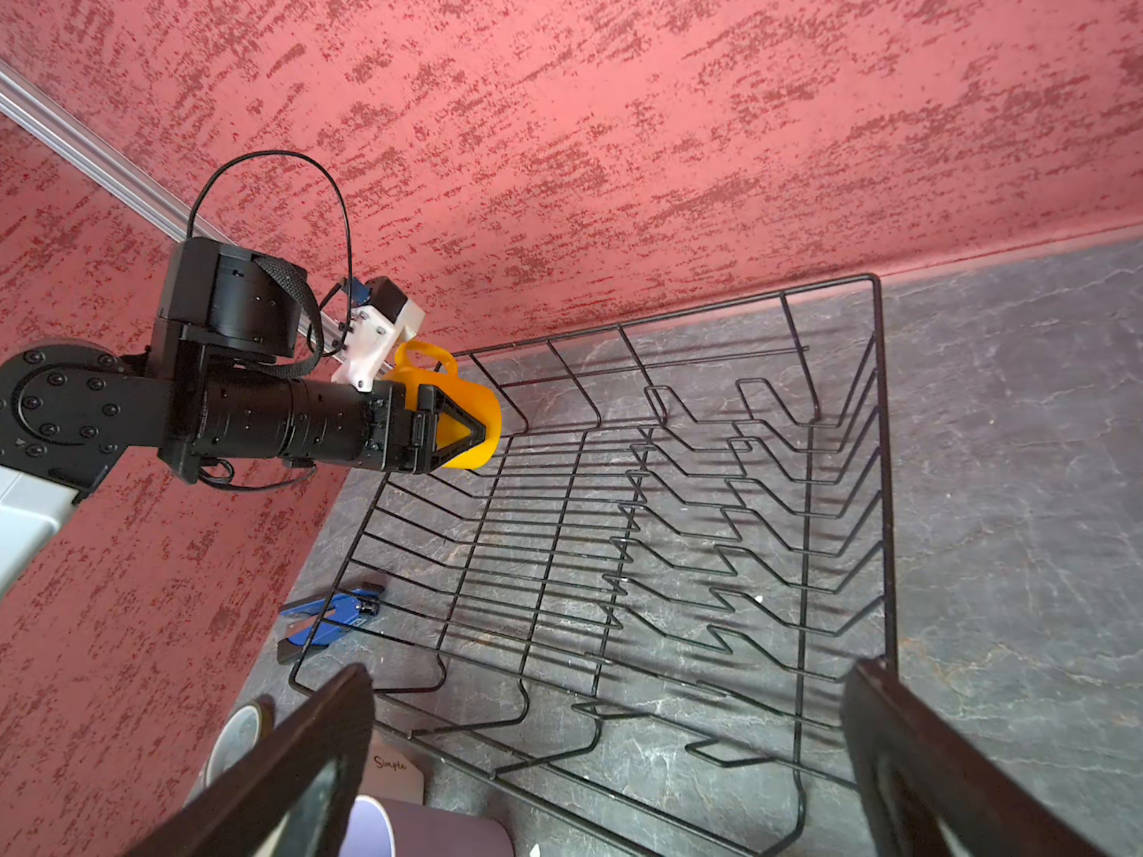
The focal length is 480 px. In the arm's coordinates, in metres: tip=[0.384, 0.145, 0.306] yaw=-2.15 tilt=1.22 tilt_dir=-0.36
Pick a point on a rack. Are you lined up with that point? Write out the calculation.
Rack: at (640, 587)
Where the gripper would land if lowered vertically: (847, 791)
Gap right in the picture ≈ -0.112 m
Gap up in the picture ≈ 0.129 m
Picture right, in the arm's axes = (cos(yaw), sin(yaw)) = (cos(-2.15), sin(-2.15)) = (-0.547, -0.837)
Picture up, in the arm's axes = (-sin(yaw), cos(yaw)) = (0.837, -0.547)
Move = gap right · picture right + gap up · picture up = -0.112 · (-0.547, -0.837) + 0.129 · (0.837, -0.547) = (0.169, 0.023) m
Target = tip + move = (0.384, 0.145) + (0.169, 0.023) = (0.553, 0.168) m
Distance to move = √(0.169² + 0.023²) = 0.171 m
Lined up (within 0.02 m)? 0.171 ≥ 0.02, so no
